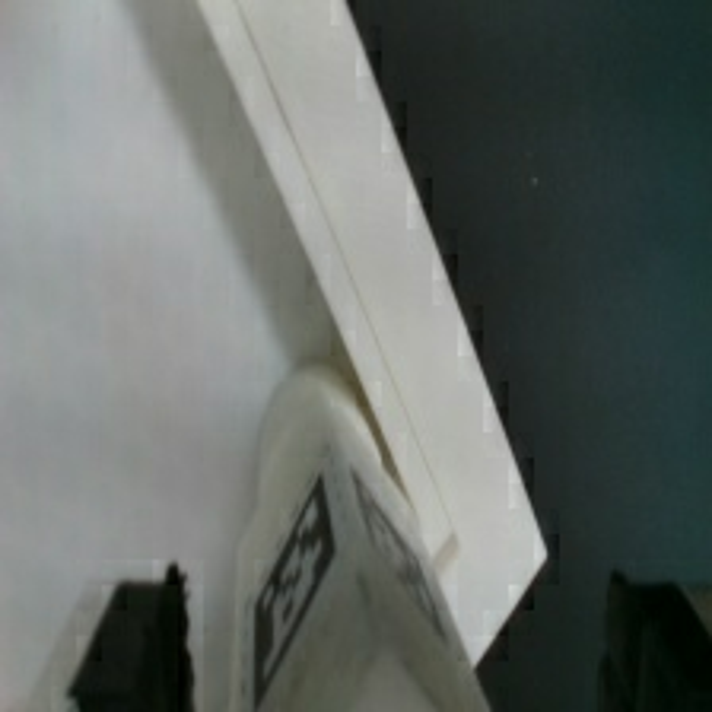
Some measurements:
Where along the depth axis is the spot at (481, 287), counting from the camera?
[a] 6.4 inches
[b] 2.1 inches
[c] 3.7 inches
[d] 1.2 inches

[a]

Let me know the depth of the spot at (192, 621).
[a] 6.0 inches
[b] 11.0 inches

[a]

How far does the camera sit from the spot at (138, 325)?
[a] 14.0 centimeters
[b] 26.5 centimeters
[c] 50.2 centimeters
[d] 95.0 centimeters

[a]

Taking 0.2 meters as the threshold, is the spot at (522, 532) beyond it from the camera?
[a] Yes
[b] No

[b]

